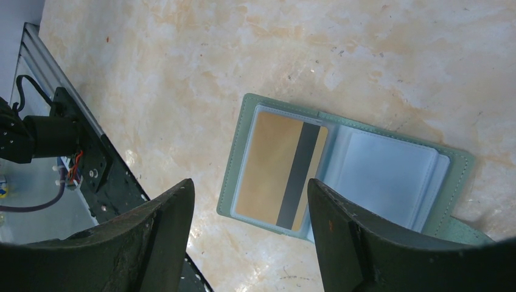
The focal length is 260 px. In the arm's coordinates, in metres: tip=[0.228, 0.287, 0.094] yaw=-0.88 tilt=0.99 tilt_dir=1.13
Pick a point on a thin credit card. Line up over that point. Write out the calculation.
Thin credit card: pixel (287, 139)
Where the gripper would land: (297, 174)
Gap right in the picture ≈ -0.005 m
Gap up in the picture ≈ 0.026 m
Picture right, in the arm's axes = (cos(yaw), sin(yaw)) = (cos(-0.88), sin(-0.88)) = (0.637, -0.771)
Picture up, in the arm's axes = (-sin(yaw), cos(yaw)) = (0.771, 0.637)
Move = gap right × picture right + gap up × picture up = -0.005 × (0.637, -0.771) + 0.026 × (0.771, 0.637) = (0.017, 0.020) m
Target = tip + move = (0.228, 0.287) + (0.017, 0.020) = (0.245, 0.307) m
Length of the move = √(0.017² + 0.020²) = 0.026 m
Lined up before moving (within 0.02 m)? 0.026 ≥ 0.02, so no
